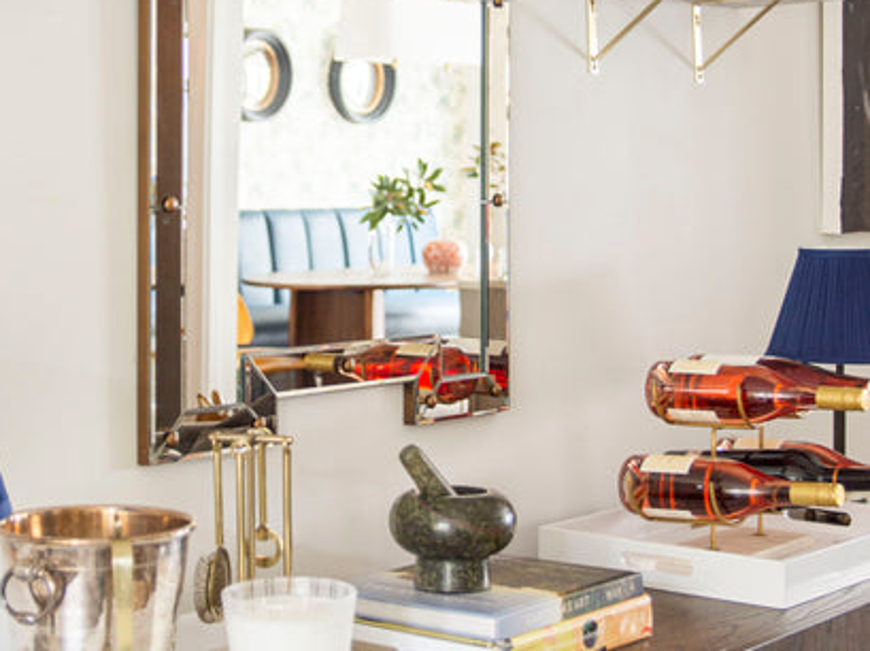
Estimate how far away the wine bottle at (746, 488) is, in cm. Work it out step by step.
Edge pixels: (618, 480), (842, 507)
Real size ~ 28.2 cm
Apparent size = sqrt((842 - 618)**2 + (507 - 480)**2) = 226 px
Focal length ~ 1680 px
Distance = focal length * real size / apparent size = 1680 * 28.2 / 226 = 209.6 cm
